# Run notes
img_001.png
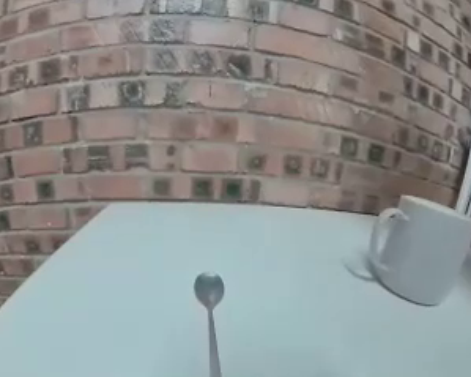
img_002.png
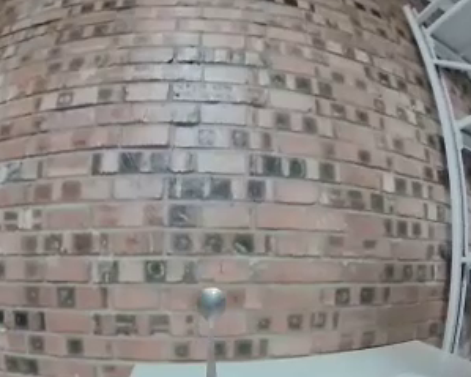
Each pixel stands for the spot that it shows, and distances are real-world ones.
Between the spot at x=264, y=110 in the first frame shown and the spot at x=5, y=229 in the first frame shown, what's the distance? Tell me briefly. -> My estimate is 63.9 centimetres.
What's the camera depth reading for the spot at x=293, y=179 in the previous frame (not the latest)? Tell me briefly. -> About 53.0 centimetres from the camera.
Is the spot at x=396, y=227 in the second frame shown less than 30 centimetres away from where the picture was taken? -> No
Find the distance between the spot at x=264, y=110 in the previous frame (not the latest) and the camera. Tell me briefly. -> I'd estimate 49.3 centimetres.
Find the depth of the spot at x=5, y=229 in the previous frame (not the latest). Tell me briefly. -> 42.1 centimetres or so.
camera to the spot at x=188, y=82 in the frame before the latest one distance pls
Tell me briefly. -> About 45.9 centimetres from the camera.
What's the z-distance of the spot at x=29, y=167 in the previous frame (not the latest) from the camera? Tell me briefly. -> It's about 41.9 centimetres away.
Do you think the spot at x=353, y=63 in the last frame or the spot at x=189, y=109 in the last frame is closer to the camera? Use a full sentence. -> The nearer one is the spot at x=189, y=109 in the last frame.
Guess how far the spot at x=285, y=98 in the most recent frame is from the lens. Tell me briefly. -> About 64.3 centimetres from the camera.
